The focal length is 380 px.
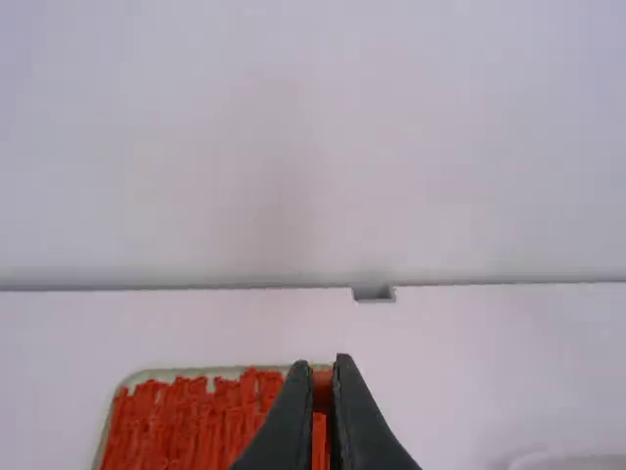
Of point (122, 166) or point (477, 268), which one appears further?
point (477, 268)

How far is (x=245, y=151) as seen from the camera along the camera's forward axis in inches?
17.72

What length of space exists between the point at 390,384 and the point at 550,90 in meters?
0.404

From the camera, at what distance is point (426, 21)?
1.261ft

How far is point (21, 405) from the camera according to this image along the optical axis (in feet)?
1.308

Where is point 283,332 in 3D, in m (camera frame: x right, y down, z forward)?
(-0.051, 0.126, 0.513)

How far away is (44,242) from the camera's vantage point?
490mm

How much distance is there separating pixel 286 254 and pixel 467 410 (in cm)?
31.1

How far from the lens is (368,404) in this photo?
0.225ft

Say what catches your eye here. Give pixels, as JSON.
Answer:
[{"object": "thin red cable tie", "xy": [315, 431]}]

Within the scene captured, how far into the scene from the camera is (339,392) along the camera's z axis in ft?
0.240

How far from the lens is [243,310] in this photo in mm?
531

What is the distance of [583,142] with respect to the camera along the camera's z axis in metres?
0.503

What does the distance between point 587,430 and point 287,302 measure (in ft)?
1.342

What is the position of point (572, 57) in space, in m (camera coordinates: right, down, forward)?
(0.284, -0.205, 0.427)

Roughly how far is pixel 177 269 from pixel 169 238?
0.188 feet

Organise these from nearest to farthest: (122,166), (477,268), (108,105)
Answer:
(108,105), (122,166), (477,268)

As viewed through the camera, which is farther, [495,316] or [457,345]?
[495,316]
